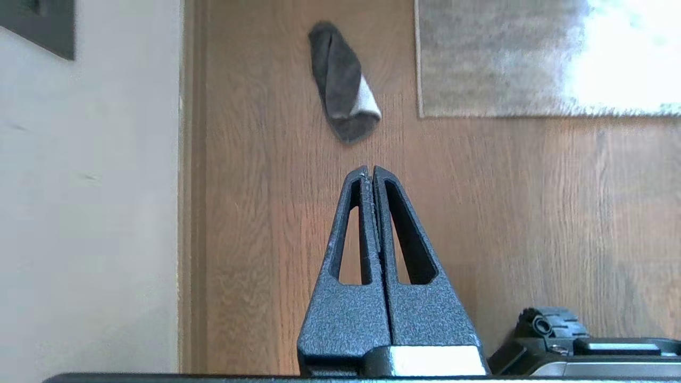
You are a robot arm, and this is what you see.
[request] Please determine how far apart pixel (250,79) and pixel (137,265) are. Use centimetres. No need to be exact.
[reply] Around 37 cm, point to point.
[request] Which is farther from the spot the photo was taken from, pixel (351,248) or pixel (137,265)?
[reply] That's pixel (351,248).
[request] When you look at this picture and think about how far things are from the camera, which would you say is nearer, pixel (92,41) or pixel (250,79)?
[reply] Looks like pixel (92,41).
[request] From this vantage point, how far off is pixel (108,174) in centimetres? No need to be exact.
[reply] 39 cm or so.
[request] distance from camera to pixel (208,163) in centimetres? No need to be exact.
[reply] About 64 cm.
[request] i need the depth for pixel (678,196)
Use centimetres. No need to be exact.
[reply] It's about 63 cm away.
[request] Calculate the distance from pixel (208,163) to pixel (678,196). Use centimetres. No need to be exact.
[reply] Around 86 cm, point to point.
